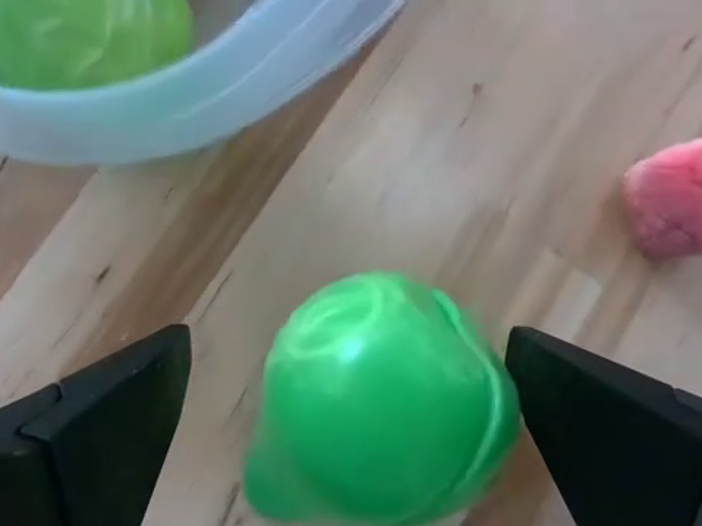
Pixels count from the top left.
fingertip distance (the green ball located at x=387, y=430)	26 millimeters.
